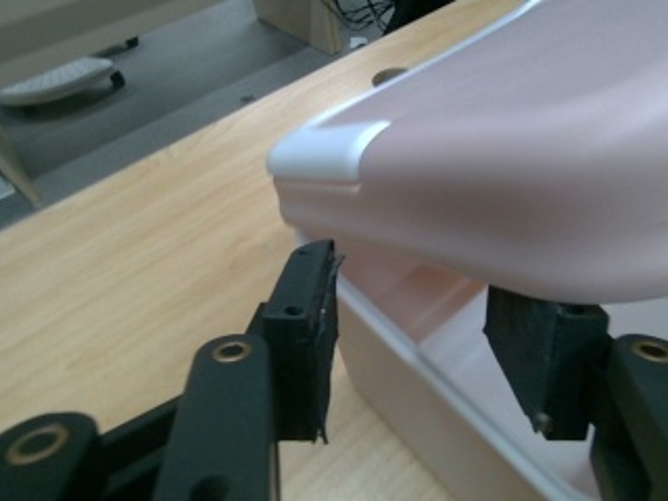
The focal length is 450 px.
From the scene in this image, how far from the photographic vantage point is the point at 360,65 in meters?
0.520

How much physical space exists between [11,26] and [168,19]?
386 mm

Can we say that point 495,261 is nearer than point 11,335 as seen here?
Yes

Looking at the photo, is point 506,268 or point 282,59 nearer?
point 506,268

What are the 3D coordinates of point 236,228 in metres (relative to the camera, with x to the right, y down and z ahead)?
(-0.079, -0.018, 0.378)

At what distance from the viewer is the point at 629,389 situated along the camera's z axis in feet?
0.193

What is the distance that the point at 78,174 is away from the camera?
147.8 centimetres

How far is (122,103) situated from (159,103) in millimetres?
152

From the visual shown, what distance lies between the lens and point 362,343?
19.5 cm

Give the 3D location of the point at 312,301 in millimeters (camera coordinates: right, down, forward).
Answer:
(-4, 9, 81)

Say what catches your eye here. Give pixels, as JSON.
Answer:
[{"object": "lid", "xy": [568, 157]}]

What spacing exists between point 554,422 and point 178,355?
274 mm

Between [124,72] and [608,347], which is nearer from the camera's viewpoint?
[608,347]

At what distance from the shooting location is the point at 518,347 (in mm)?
86

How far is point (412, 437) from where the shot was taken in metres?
0.225

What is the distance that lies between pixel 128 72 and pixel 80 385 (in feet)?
6.159

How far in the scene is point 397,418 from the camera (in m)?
0.226

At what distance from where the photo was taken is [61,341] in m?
0.330
